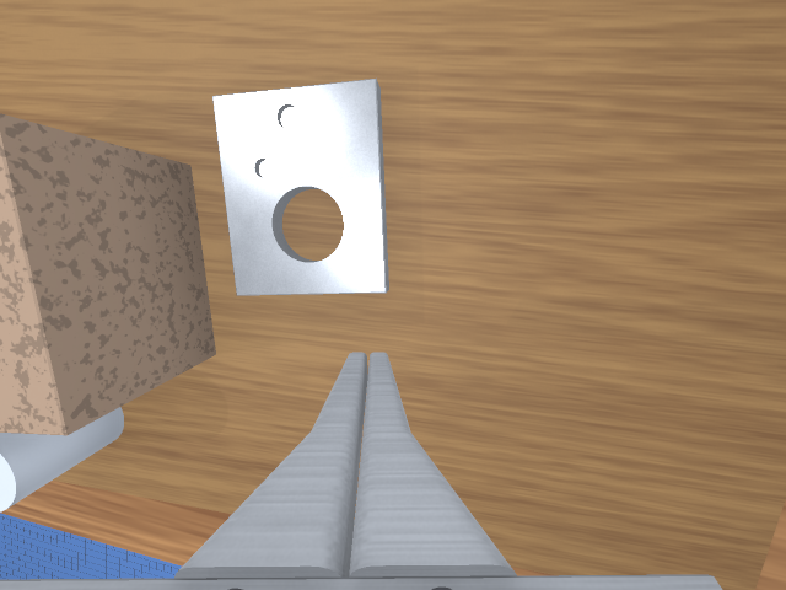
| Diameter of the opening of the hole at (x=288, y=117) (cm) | 1.0 centimetres |
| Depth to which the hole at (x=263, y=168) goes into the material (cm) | 0.4 centimetres |
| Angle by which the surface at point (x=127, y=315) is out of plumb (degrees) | 0 degrees |
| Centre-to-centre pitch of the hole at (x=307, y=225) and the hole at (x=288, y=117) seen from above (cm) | 4.5 centimetres |
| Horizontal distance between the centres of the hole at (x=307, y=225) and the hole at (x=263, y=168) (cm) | 3.1 centimetres |
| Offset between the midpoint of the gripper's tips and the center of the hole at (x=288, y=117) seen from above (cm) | 10.3 centimetres |
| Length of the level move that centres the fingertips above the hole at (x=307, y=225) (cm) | 6.1 centimetres |
